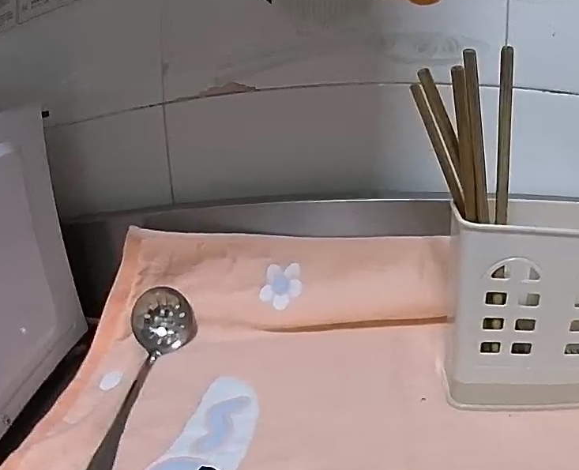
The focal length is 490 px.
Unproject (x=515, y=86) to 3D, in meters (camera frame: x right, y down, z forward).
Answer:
(0.201, -0.149, 0.411)

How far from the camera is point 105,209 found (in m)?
0.524

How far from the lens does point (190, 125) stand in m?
0.479

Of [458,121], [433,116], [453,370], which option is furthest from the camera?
[453,370]

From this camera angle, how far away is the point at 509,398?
1.017 feet

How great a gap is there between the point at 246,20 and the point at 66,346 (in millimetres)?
349

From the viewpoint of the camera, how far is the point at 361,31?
0.421 metres

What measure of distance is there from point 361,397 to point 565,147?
0.308 metres

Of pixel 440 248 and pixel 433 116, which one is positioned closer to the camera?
pixel 433 116

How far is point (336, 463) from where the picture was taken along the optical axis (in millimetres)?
288

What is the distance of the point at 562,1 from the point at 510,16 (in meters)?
0.055

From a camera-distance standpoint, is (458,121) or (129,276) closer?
(458,121)

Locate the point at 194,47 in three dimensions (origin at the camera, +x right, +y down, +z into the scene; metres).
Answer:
(-0.102, -0.185, 0.452)

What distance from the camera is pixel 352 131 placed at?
454 mm

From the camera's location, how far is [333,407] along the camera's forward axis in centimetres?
34.3

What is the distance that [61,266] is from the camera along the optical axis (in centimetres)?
44.6

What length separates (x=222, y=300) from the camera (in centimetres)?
47.4

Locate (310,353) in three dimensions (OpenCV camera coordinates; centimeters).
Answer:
(1.7, 10.2, 41.5)

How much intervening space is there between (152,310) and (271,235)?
13.5cm

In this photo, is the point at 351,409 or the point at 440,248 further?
the point at 440,248

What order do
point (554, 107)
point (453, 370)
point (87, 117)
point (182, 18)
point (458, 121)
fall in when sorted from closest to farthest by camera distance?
point (458, 121) < point (453, 370) < point (554, 107) < point (182, 18) < point (87, 117)

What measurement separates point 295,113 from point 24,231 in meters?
0.270

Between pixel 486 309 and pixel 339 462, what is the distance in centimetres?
14.0
